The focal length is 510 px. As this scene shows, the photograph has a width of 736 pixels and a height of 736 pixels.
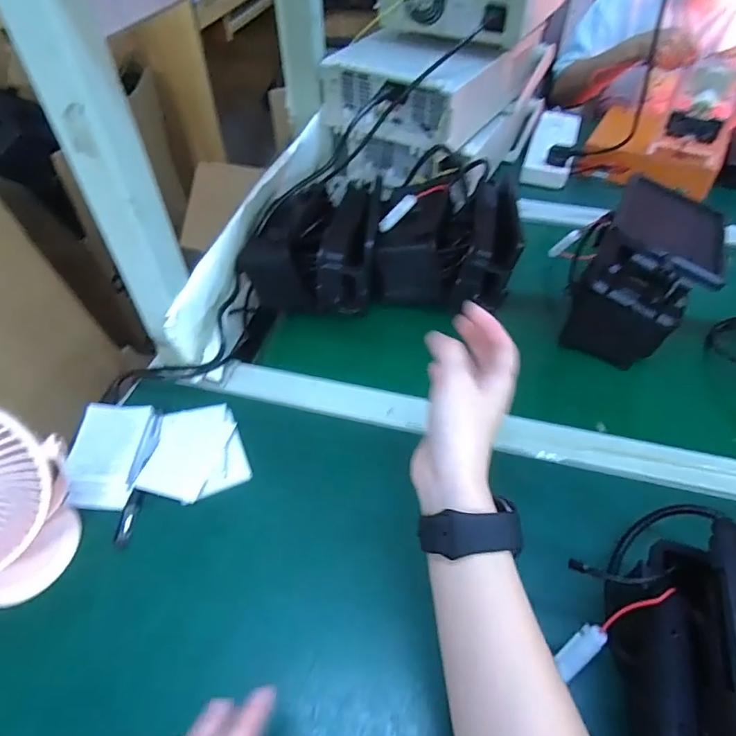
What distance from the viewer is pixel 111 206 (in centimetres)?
41.5

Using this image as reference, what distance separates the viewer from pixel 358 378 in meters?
0.701

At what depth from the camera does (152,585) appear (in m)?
0.441

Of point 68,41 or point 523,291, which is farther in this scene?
point 523,291

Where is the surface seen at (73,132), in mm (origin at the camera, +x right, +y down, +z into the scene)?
(-217, -173, 372)

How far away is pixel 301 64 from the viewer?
720mm

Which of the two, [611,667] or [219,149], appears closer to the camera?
[611,667]

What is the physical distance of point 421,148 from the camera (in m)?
0.723

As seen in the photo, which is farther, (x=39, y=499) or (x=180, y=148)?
(x=180, y=148)

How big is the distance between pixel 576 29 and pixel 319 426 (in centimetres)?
104.8

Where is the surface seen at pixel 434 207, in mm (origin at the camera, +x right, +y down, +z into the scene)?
(85, -207, 654)

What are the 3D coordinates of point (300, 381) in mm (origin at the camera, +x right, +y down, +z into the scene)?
(-77, 15, 577)

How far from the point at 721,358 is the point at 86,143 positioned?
688mm

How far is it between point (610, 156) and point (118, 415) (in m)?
0.843

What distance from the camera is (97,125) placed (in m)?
0.372

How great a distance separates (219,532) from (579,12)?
3.919 feet

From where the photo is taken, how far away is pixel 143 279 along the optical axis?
468 millimetres

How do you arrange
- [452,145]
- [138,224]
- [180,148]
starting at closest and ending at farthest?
[138,224], [452,145], [180,148]

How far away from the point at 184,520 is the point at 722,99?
0.897 metres

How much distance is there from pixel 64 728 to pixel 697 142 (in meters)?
1.046

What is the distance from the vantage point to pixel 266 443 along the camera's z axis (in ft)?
1.696

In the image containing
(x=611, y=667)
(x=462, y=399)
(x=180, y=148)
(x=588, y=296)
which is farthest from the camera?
(x=180, y=148)

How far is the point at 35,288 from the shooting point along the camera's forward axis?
2.454 ft
